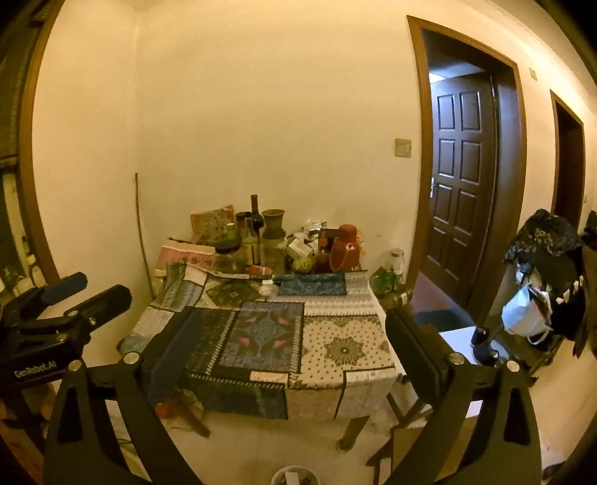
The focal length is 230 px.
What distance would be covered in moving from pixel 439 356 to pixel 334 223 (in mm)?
989

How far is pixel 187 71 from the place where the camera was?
0.77 m

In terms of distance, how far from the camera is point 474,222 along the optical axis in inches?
51.52

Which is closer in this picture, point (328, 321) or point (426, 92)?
point (328, 321)

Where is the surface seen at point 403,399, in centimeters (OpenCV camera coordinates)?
(58.7, 80.1, 90.4)

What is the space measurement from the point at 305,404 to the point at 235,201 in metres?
0.87

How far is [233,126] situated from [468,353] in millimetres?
1869

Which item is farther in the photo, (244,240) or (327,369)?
(244,240)

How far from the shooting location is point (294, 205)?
1017mm

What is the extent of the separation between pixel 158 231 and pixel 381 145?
119.7cm

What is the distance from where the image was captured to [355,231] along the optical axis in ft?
2.41

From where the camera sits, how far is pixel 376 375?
1.362ft

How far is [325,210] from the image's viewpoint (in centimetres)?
101.9

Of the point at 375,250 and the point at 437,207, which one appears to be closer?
the point at 375,250

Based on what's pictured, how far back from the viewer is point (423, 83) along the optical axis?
71.8 cm

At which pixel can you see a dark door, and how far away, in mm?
(463,187), 1361 mm

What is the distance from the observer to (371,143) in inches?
34.85

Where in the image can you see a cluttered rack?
[541, 291]

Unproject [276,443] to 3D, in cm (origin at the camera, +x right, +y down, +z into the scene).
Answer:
(-6.9, 89.3, 75.9)
